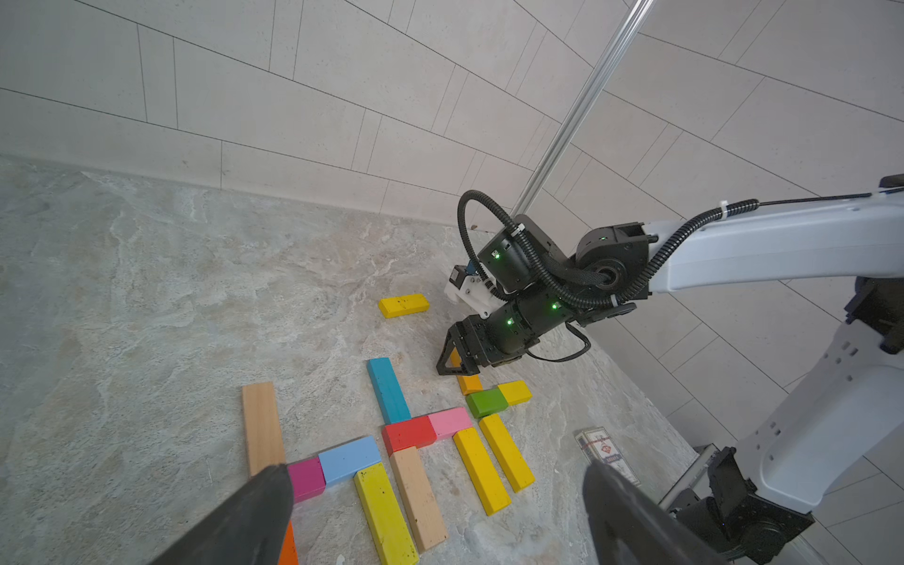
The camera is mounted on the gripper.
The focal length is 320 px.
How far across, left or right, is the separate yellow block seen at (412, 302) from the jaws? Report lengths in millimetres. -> left 46 mm
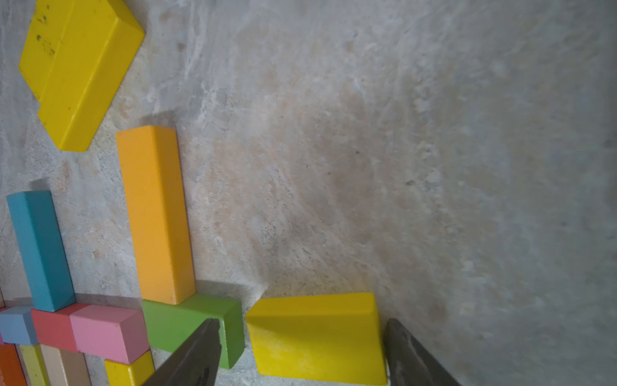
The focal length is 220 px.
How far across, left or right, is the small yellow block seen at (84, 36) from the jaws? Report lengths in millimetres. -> left 117 mm
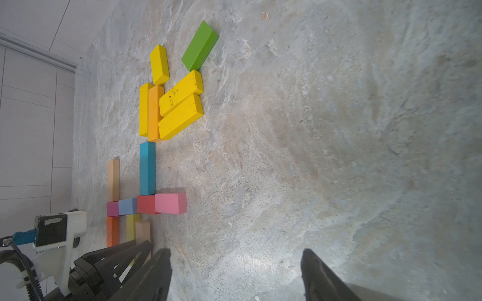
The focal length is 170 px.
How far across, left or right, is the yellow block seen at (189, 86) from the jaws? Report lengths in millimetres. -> left 67 mm
